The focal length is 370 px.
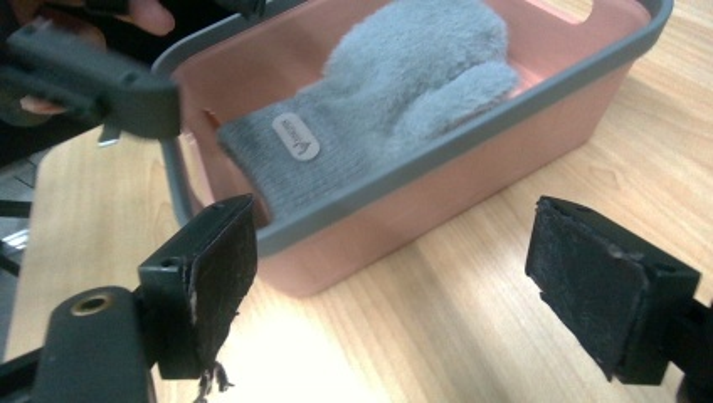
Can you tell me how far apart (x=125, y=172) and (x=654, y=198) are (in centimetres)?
40.1

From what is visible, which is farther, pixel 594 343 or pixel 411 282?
pixel 411 282

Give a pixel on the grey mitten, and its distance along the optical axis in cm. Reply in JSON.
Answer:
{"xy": [396, 79], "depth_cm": 22.3}

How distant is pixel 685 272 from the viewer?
0.06 metres

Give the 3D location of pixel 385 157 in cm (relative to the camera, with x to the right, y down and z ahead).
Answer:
(1.7, -2.6, 20.6)

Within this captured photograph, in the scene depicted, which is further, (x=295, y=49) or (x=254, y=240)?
(x=295, y=49)

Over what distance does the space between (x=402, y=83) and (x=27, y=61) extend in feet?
0.57

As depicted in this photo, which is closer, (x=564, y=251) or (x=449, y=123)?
(x=564, y=251)

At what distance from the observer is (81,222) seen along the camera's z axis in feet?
0.99

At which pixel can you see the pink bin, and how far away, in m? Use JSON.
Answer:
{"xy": [538, 126], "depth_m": 0.193}

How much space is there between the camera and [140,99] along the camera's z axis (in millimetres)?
100

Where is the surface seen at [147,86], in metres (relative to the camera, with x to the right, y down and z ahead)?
(-0.053, -0.030, 0.092)

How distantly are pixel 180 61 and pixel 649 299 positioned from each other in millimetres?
297

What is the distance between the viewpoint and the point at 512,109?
6.38 inches

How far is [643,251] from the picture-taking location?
67mm

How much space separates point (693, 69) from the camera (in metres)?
0.26

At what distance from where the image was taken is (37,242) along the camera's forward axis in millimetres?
301

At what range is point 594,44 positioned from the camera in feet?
0.75
